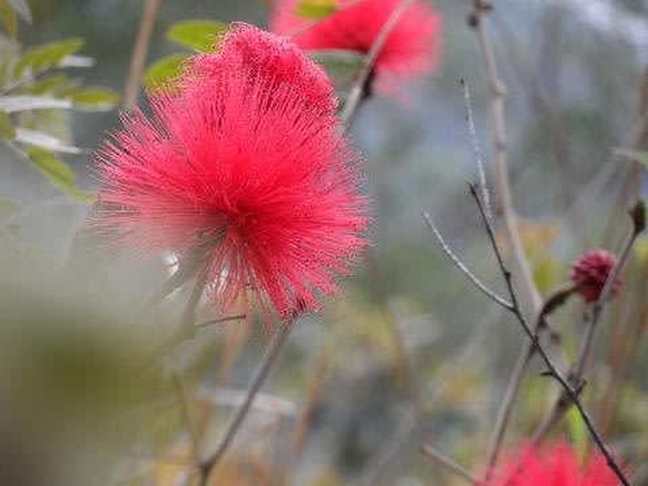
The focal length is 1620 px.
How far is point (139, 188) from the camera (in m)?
0.33
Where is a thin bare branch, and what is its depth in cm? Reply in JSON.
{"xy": [593, 324], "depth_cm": 41.6}
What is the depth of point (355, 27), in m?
0.47
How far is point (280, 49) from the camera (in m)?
0.34
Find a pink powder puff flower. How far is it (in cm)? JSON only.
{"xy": [240, 176], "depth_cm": 33.1}
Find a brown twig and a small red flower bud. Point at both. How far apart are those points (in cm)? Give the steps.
Brown twig: pixel (520, 377), depth ~ 44.3 cm
Small red flower bud: pixel (593, 273), depth ~ 42.1 cm
Gap in the image plane ~ 3.3 cm
Depth gap = 44.3 - 42.1 = 2.2 cm
Straight-line distance = sqrt(gap in the image plane**2 + depth gap**2) = sqrt(3.3**2 + 2.2**2) = 4.0 cm
